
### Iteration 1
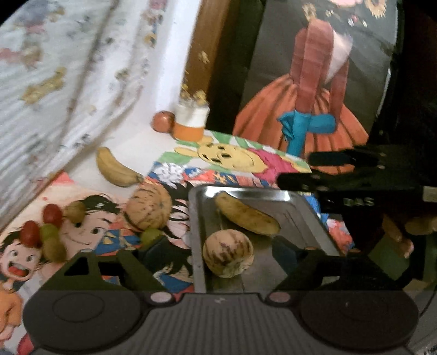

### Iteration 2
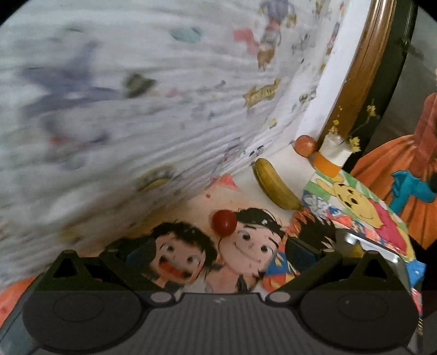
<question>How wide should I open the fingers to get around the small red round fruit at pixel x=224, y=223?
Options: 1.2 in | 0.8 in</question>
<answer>1.2 in</answer>
